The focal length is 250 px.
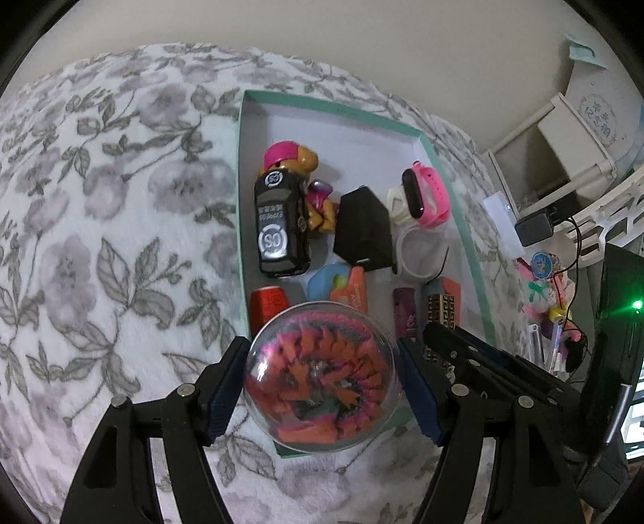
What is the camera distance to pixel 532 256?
1.279 ft

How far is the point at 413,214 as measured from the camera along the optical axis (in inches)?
7.25

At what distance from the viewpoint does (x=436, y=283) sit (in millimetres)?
201

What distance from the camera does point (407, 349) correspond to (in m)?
0.101

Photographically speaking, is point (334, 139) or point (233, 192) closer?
point (233, 192)

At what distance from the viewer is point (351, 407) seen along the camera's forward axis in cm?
9.1

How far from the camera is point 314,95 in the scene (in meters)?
0.251

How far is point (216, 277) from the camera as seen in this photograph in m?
0.155

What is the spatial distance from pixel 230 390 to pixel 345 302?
9.3 cm

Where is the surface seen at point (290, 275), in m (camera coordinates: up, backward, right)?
(0.001, -0.160, -0.020)

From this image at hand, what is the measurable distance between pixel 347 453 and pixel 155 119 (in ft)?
1.118

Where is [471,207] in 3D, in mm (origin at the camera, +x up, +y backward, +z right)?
(102, -306, 224)

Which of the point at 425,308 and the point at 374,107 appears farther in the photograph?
the point at 374,107

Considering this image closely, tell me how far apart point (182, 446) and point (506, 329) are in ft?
1.197

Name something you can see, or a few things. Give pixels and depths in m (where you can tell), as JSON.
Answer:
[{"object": "red lighter", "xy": [268, 306], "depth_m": 0.140}, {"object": "pink-orange dragon toy", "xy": [322, 375], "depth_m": 0.094}, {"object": "black toy car", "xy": [280, 226], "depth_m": 0.138}, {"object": "teal-rimmed box", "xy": [240, 169]}]

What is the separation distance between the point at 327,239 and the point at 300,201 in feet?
0.154

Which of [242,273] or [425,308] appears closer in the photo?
[242,273]

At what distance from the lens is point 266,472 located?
126 mm
